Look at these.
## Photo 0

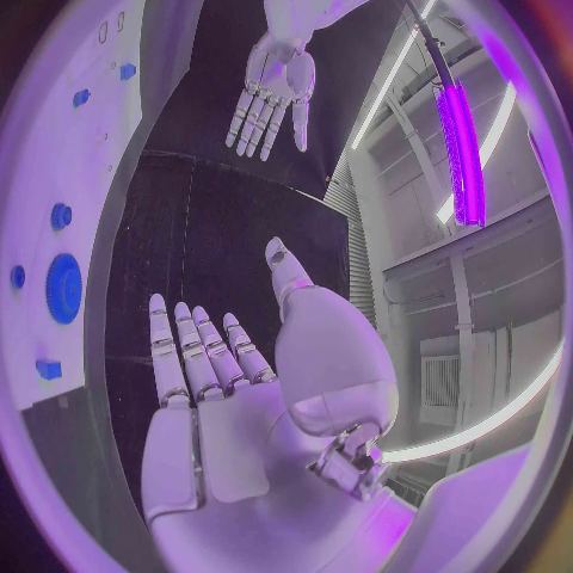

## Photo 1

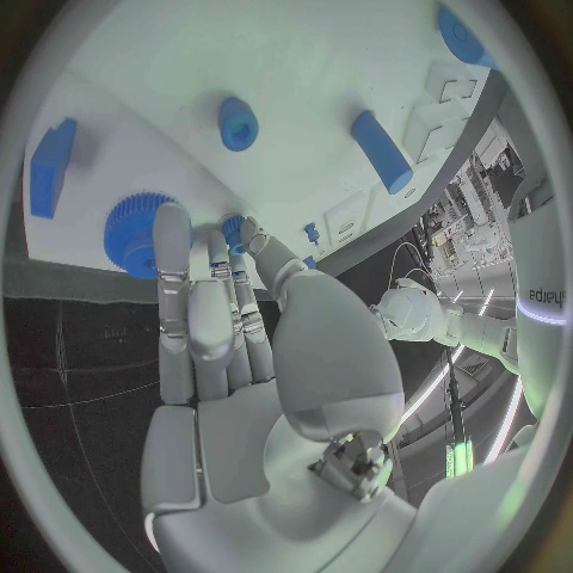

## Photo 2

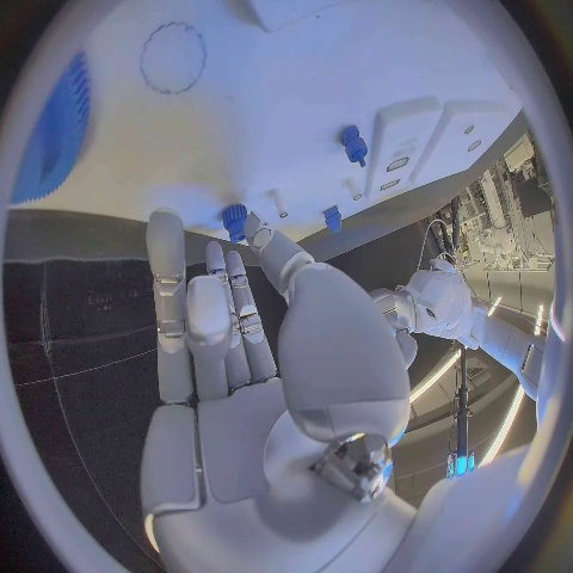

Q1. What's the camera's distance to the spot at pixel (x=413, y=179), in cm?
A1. 14.2

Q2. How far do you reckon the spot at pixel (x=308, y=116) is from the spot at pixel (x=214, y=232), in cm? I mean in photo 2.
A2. 11.7

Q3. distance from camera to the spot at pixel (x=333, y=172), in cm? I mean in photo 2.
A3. 12.1

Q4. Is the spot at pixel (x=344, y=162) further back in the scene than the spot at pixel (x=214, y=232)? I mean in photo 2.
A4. nope

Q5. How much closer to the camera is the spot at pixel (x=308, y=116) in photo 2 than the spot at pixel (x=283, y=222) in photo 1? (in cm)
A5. 8.8

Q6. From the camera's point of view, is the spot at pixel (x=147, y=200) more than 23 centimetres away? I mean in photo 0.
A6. yep

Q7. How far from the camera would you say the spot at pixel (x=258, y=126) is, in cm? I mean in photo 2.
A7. 6.6

